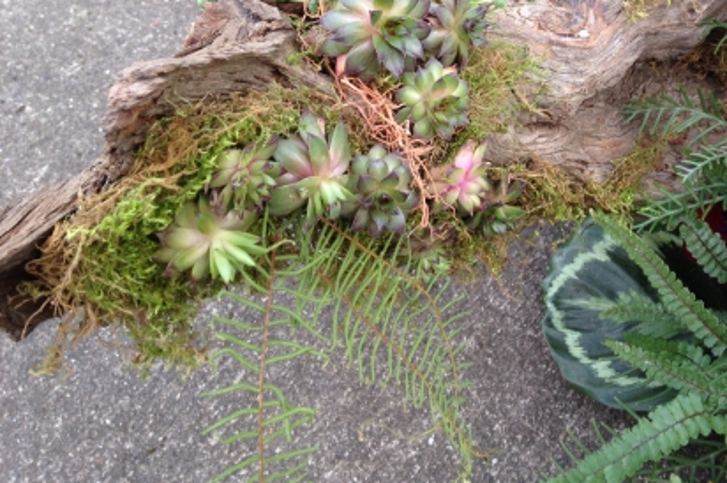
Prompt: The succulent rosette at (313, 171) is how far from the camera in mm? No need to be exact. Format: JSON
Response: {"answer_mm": 616}

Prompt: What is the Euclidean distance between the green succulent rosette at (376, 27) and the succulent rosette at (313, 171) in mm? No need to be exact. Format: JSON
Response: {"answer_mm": 83}

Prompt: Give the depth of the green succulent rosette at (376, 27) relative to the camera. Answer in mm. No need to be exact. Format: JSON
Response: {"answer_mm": 647}

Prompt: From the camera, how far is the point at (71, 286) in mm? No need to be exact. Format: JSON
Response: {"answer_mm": 617}

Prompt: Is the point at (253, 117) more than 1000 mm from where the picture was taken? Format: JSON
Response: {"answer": false}

